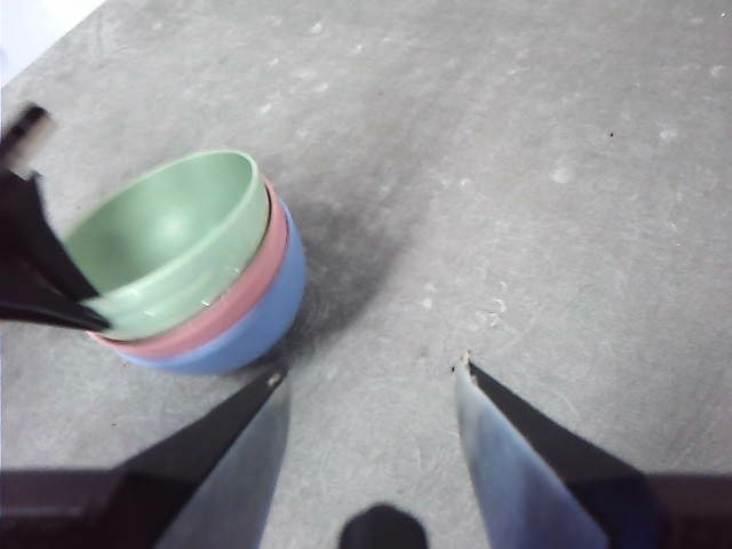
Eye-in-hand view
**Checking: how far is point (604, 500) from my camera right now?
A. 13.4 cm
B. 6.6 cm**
B.

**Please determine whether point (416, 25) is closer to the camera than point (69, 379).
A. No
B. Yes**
A.

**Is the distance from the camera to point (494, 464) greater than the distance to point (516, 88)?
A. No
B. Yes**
A.

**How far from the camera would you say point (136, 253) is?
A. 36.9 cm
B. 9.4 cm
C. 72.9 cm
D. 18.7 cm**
A.

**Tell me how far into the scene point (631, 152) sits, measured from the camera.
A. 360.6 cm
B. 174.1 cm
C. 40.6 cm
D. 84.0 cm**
C.

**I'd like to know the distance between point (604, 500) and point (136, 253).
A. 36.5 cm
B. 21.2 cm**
A.

